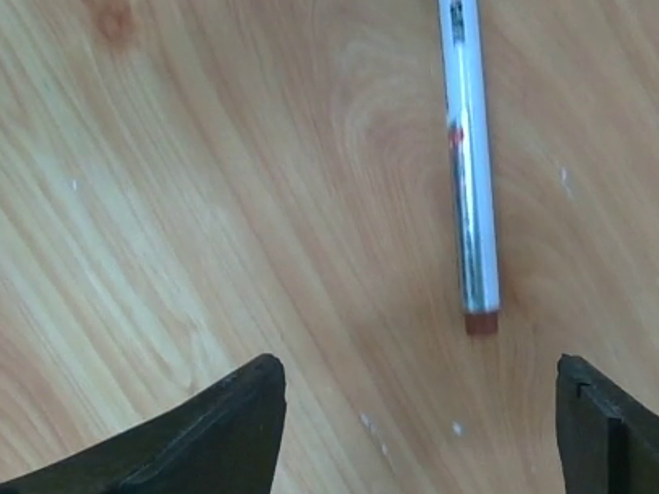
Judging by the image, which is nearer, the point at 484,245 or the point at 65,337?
the point at 484,245

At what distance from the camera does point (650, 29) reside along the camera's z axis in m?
0.17

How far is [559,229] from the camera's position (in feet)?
0.60

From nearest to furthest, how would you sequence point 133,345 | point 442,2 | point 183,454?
point 183,454 < point 442,2 < point 133,345

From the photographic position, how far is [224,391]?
123mm

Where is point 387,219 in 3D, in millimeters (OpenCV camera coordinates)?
(16, -7, 189)

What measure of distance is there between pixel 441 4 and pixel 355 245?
0.07m

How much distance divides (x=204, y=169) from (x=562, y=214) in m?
0.10

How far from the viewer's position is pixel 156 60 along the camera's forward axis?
0.19m

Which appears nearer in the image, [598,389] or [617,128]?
[598,389]

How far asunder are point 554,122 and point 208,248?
99 millimetres

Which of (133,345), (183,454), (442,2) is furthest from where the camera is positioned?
(133,345)

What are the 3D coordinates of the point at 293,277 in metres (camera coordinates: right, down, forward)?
(-0.009, 0.009, 0.194)

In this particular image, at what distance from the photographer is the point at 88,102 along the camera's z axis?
0.20 meters

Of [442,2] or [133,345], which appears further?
[133,345]

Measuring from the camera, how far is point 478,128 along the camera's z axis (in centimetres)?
17.6

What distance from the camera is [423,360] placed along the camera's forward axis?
191mm

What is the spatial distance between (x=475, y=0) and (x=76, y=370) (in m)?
0.15

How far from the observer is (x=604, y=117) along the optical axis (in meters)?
0.18

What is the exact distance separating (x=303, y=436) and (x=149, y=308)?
0.06 m

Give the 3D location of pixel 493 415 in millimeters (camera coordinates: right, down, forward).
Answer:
(46, 47, 190)

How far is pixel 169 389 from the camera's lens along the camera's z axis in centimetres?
20.2
